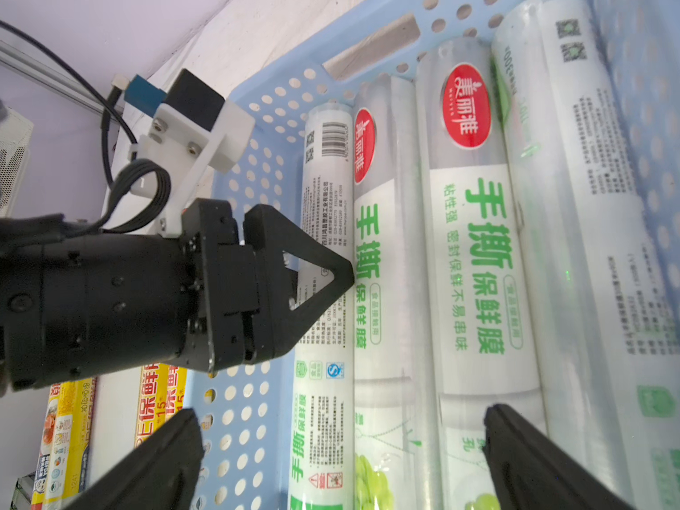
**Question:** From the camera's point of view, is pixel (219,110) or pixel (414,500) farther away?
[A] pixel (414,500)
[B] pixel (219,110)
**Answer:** [B] pixel (219,110)

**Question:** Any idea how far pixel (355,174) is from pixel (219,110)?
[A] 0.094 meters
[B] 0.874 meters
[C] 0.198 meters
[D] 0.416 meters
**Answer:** [A] 0.094 meters

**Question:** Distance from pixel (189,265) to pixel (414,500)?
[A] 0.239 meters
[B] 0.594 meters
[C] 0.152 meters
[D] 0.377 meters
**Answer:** [C] 0.152 meters

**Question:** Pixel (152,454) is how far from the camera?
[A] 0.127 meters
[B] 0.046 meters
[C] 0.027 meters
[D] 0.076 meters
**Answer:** [D] 0.076 meters

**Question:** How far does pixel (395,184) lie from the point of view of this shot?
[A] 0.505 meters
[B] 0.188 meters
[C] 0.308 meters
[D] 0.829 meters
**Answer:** [B] 0.188 meters

